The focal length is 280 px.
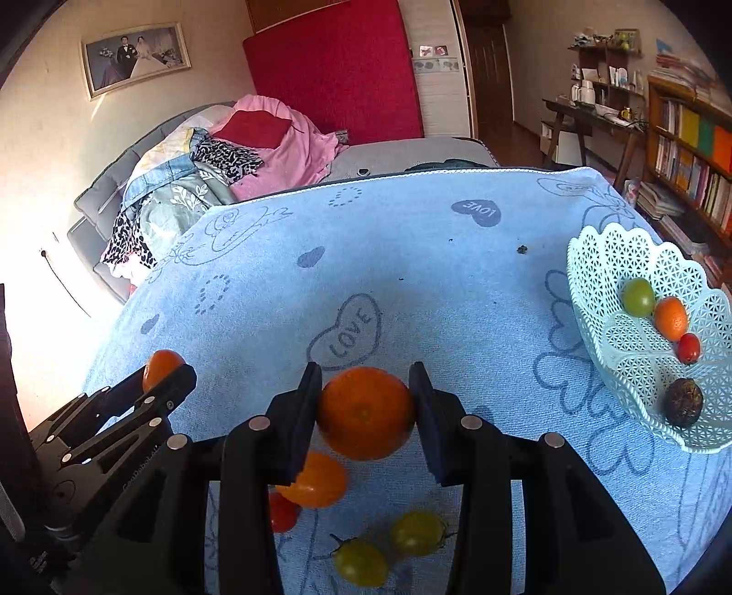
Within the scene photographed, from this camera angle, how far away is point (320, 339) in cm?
23.3

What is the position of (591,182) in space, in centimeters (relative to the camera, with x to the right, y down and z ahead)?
(39.4, -20.2, 33.2)

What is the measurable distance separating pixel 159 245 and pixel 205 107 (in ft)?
5.726

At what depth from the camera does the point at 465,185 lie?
0.391 metres

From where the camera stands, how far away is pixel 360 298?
25.8 centimetres

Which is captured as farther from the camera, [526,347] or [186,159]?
[186,159]

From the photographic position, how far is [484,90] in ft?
11.676

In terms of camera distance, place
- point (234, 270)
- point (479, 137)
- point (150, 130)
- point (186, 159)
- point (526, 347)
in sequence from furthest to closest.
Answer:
point (479, 137)
point (150, 130)
point (186, 159)
point (234, 270)
point (526, 347)

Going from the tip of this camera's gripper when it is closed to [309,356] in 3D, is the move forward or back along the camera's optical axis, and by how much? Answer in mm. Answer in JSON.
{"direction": "forward", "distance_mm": 93}

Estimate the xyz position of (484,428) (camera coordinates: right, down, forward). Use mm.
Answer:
(35, 37, 70)

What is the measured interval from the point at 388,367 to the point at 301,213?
0.982 ft

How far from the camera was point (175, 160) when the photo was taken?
2.965 ft

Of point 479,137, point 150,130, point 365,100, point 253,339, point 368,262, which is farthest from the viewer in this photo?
point 479,137

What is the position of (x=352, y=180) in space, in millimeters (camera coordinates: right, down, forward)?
(-20, -226, 499)

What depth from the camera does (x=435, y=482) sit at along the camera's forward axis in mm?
137

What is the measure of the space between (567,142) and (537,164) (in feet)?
1.630

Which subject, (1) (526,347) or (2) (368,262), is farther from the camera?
(2) (368,262)

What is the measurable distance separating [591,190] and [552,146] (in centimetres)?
243.7

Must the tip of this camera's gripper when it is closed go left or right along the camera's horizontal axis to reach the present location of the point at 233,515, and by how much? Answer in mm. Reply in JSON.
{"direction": "left", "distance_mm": 28}

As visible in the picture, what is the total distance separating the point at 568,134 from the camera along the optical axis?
1705 mm

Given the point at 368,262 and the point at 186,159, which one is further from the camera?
the point at 186,159

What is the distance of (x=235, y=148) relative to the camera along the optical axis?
119.7cm

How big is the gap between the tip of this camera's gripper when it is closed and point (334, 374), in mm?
82

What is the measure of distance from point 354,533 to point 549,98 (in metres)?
4.087

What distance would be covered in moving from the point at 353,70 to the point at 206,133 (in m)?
1.834

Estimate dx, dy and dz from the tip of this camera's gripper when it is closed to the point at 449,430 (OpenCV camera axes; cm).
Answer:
(2.4, 0.1, -5.7)

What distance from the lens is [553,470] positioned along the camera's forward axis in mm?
51
